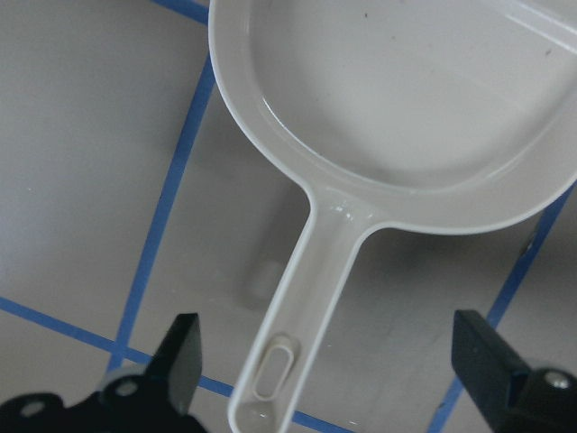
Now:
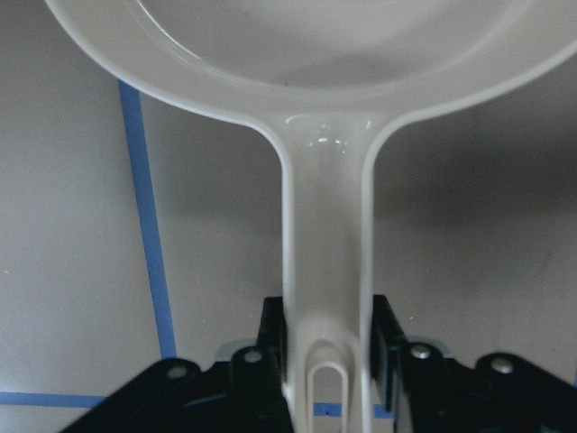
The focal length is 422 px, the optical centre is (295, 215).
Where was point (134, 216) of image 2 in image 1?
[158, 190]
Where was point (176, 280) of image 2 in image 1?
[167, 250]
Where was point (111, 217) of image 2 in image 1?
[139, 184]
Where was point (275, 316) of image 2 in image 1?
on the gripper
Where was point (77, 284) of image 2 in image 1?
[85, 222]
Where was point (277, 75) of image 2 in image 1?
[310, 140]
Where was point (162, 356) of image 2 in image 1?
[126, 305]
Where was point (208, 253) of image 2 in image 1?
[202, 241]
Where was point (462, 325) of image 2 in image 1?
[361, 364]
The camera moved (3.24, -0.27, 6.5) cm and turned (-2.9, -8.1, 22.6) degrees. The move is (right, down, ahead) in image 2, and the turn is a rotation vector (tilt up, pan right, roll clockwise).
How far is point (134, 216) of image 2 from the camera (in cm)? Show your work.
In image 1: (158, 190)
Lens distortion: small
Without the rotation = (158, 190) rotated by (2.9, 8.1, -22.6) degrees = (217, 212)
Disparity in x = 217 - 134 = 83 px
Pixels from centre = 217 - 295 = -78 px
Depth = (focal length * move right - pixels from centre * move ahead) / disparity = (422 * 3.24 - (-78) * 6.5) / 83 = (1367.28 - (-507)) / 83 = 1874.28 / 83 = 22.6 cm
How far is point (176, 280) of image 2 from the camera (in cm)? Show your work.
In image 1: (167, 250)
Lens distortion: small
Without the rotation = (167, 250) rotated by (2.9, 8.1, -22.6) degrees = (247, 262)
Disparity in x = 247 - 176 = 71 px
Pixels from centre = 247 - 295 = -48 px
Depth = (focal length * move right - pixels from centre * move ahead) / disparity = (422 * 3.24 - (-48) * 6.5) / 71 = (1367.28 - (-312)) / 71 = 1679.28 / 71 = 23.7 cm
